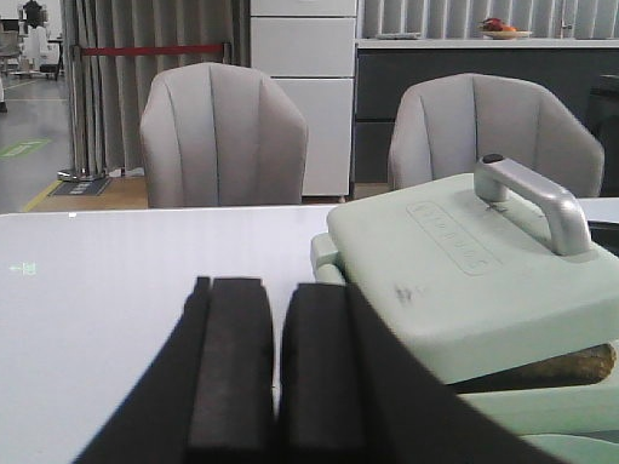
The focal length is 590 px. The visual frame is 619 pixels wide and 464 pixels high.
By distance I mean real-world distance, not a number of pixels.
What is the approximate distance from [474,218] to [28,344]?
402 mm

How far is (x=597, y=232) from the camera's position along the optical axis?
2.065ft

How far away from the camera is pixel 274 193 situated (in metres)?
1.78

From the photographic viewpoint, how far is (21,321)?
57.2cm

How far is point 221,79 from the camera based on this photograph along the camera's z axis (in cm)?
175.5

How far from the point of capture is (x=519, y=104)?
4.703 ft

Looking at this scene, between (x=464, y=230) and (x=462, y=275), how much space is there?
0.220ft

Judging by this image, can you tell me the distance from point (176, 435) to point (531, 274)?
368 millimetres

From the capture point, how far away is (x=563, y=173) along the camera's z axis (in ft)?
4.55

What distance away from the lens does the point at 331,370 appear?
0.09 m

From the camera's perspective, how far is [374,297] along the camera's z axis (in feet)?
1.39

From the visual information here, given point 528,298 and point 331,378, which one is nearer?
point 331,378

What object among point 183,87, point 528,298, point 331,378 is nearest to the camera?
point 331,378

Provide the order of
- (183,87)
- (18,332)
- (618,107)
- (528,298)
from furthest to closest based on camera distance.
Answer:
1. (618,107)
2. (183,87)
3. (18,332)
4. (528,298)

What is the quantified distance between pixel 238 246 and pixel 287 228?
9.5 centimetres

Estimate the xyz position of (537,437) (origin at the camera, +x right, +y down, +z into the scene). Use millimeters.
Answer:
(143, 129, 397)

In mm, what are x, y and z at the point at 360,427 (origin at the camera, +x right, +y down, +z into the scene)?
(7, 26, 83)

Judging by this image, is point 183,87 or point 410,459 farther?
point 183,87

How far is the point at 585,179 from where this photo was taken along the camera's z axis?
1360 millimetres

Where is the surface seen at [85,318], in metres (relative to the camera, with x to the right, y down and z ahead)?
(-0.218, 0.083, 0.579)

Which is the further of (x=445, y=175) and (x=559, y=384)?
(x=445, y=175)

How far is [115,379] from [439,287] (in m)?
0.27

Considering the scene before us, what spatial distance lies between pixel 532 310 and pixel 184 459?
338 mm
